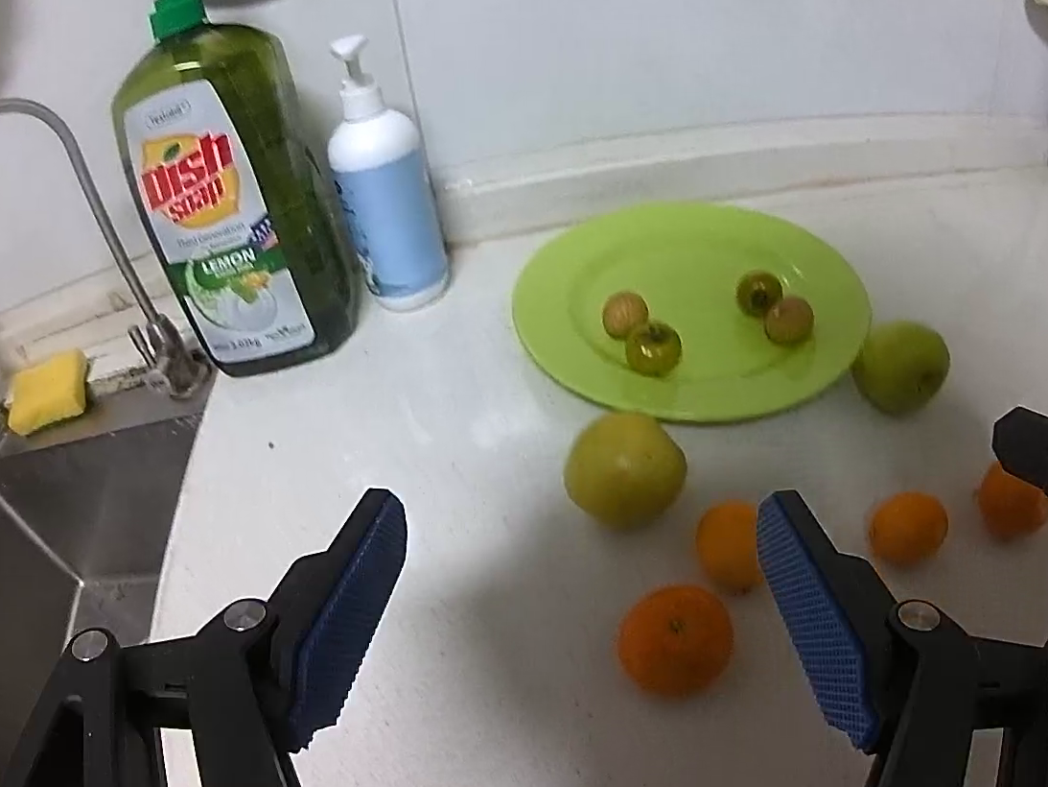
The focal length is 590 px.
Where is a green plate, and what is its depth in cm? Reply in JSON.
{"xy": [681, 258], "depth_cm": 40.6}
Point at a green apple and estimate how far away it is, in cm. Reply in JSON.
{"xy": [904, 362], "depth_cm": 26.3}
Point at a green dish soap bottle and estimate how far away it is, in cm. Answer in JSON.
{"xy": [228, 188], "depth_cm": 27.4}
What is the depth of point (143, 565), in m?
0.25
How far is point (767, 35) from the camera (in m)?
0.42
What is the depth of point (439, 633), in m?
0.22
